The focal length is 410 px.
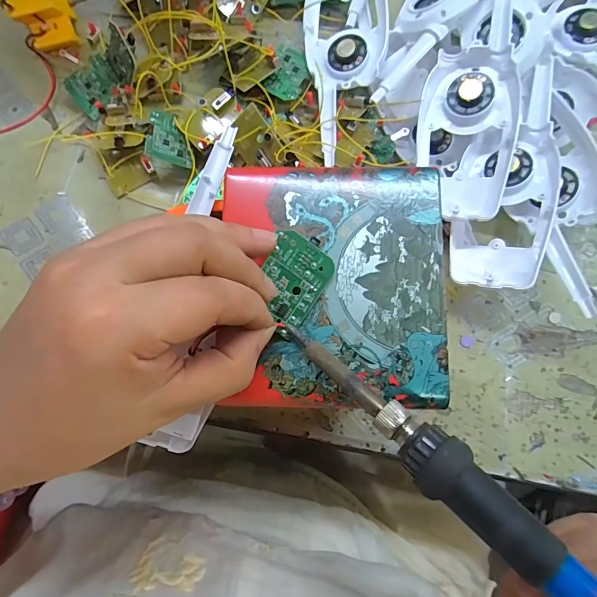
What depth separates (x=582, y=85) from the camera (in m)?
0.28

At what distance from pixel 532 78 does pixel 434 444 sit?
26.1 centimetres

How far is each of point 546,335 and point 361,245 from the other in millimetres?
167

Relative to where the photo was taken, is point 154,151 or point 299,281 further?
point 154,151

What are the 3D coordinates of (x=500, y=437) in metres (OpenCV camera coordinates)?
(0.130, 0.089, 0.263)

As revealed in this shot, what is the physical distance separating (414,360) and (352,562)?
17.3 centimetres

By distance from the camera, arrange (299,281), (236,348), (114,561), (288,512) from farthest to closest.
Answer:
1. (288,512)
2. (114,561)
3. (299,281)
4. (236,348)

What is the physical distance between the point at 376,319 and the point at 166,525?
0.634 ft

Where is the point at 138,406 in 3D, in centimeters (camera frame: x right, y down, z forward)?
(-5.5, 3.7, 14.1)

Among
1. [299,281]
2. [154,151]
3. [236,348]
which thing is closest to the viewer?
[236,348]

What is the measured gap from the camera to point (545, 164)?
264 mm

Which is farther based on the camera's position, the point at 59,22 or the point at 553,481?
the point at 59,22

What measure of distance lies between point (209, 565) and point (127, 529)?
0.08 metres

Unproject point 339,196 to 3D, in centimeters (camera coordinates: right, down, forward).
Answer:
(2.0, -5.0, 20.1)

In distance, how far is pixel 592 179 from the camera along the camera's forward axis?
25.5 cm

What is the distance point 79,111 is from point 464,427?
0.36 m

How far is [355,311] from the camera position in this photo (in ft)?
0.62

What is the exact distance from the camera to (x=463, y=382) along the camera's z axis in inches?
10.68

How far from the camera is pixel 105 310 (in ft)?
0.40

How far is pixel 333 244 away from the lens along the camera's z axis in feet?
0.65

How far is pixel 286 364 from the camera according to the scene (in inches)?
7.38

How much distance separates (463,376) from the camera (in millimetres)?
272
